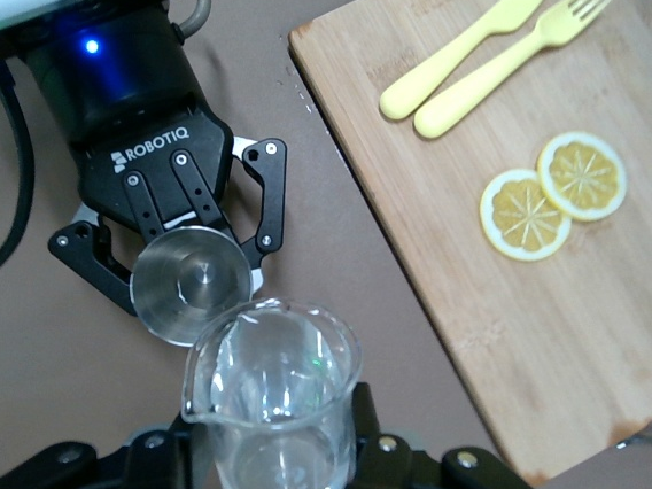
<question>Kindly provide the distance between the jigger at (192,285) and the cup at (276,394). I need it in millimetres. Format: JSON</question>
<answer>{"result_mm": 78}</answer>
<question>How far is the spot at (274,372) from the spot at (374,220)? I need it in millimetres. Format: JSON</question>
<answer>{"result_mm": 174}</answer>
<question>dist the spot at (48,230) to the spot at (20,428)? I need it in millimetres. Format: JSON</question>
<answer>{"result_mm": 130}</answer>
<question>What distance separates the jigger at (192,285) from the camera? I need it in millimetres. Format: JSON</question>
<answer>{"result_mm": 199}</answer>
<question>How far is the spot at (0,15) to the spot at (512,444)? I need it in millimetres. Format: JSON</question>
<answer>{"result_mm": 318}</answer>
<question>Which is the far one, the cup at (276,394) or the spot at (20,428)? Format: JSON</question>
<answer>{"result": "spot at (20,428)"}</answer>
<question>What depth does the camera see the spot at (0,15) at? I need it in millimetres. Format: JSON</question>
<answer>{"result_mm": 138}</answer>
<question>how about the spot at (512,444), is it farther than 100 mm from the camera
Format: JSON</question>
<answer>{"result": true}</answer>
